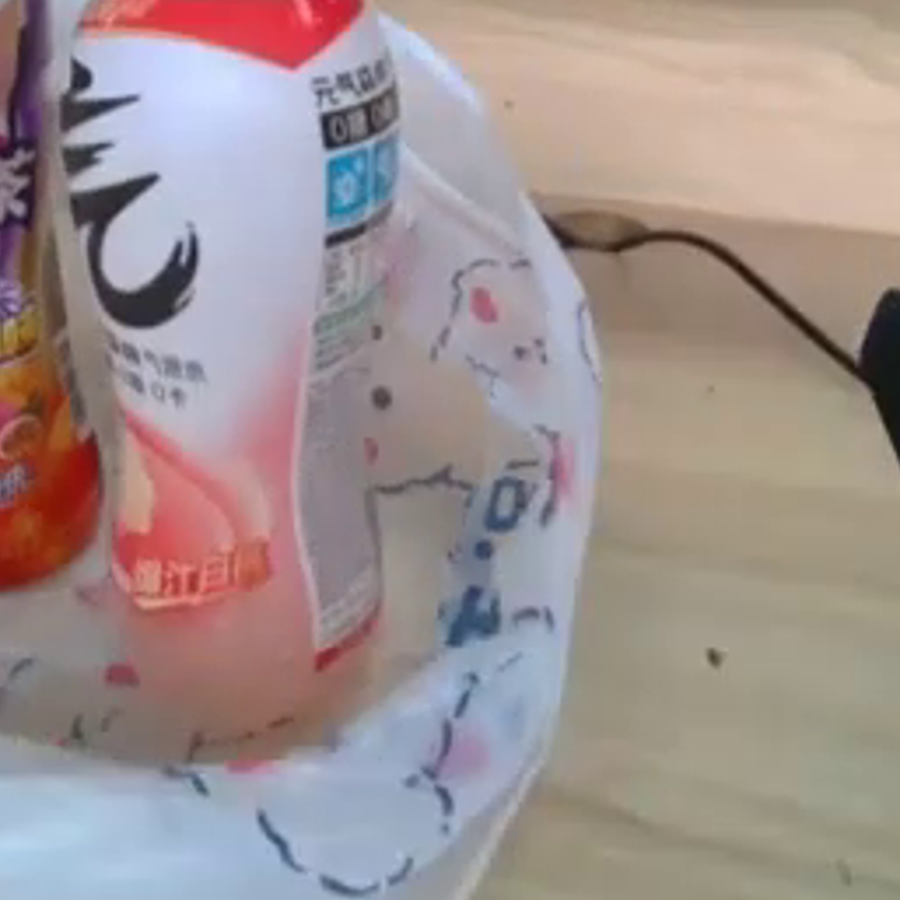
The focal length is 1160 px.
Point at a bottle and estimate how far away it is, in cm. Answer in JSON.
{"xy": [229, 106], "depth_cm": 21.0}
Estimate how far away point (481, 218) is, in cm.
35.5
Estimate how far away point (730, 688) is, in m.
0.317
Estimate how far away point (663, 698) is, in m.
0.313
